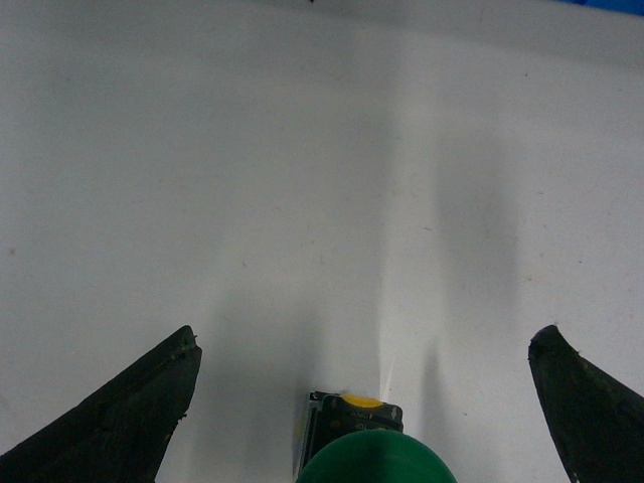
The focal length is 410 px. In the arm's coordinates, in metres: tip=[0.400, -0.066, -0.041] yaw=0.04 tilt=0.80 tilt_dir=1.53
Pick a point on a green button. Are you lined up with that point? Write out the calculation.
Green button: pixel (364, 451)
Going straight down, the gripper lands at: (340, 347)
Gap right in the image: about -0.001 m
Gap up in the image: about -0.024 m
Image right, in the arm's axes = (cos(yaw), sin(yaw)) = (cos(0.04), sin(0.04)) = (0.999, 0.040)
Image up, in the arm's axes = (-sin(yaw), cos(yaw)) = (-0.040, 0.999)
Move = gap right * image right + gap up * image up = -0.001 * (0.999, 0.040) + (-0.024) * (-0.040, 0.999) = (0.000, -0.024) m
Target = tip + move = (0.400, -0.066) + (0.000, -0.024) = (0.400, -0.090) m
Length of the move = sqrt(0.000^2 + (-0.024)^2) = 0.024 m
Lined up (within 0.02 m)? 0.024 >= 0.02, so no
